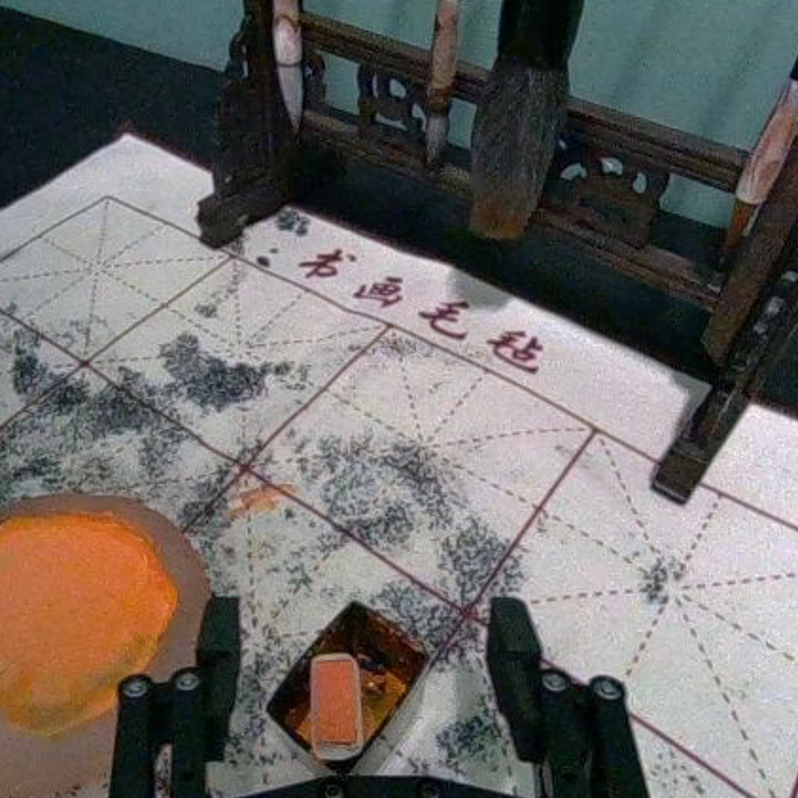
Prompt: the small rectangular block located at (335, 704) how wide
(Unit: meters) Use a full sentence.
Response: The true width of the small rectangular block located at (335, 704) is 0.011 meters.

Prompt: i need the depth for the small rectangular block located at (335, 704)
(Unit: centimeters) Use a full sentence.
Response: The depth of the small rectangular block located at (335, 704) is 15.8 centimeters.

